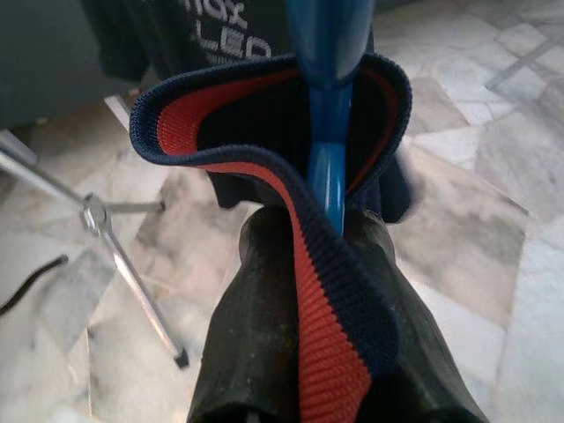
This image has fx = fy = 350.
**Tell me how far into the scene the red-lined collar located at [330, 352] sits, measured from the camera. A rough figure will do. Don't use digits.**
seven centimetres

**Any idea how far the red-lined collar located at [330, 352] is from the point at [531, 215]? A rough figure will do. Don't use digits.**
eighty-eight centimetres

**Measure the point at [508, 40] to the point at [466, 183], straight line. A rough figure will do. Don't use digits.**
sixty centimetres

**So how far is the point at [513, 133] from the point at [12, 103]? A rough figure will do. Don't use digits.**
one hundred thirty centimetres

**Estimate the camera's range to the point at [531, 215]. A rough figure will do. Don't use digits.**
seventy-six centimetres

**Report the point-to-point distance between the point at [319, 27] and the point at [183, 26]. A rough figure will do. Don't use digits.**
thirty-five centimetres

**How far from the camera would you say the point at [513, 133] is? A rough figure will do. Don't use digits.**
eighty-nine centimetres

